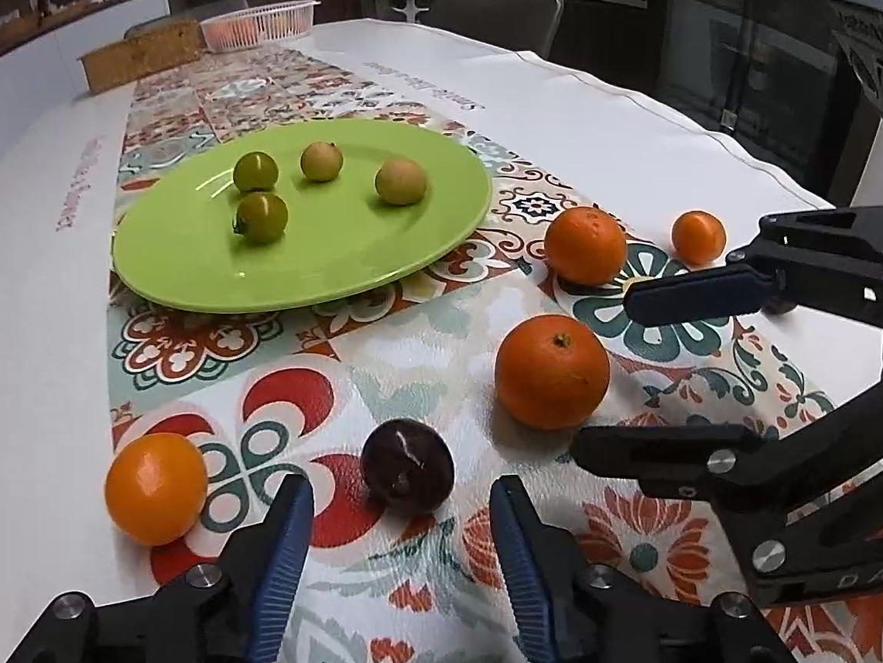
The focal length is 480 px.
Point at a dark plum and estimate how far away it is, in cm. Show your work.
Position in the image: (408, 462)
Edge pixels: (369, 435), (446, 497)
Span in pixels = √((446 - 369)² + (497 - 435)²) = 99 px
Actual span ≈ 2.9 cm
Distance = focal length × actual span / span in pixels = 480 × 2.9 / 99 = 14.1 cm
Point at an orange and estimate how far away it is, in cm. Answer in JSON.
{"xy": [550, 365], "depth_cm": 14.4}
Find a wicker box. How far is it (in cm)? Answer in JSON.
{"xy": [176, 43], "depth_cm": 72.3}
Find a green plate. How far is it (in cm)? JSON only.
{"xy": [343, 242], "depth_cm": 23.6}
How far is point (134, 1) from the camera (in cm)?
117.9
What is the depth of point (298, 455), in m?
0.160
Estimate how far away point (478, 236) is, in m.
0.243
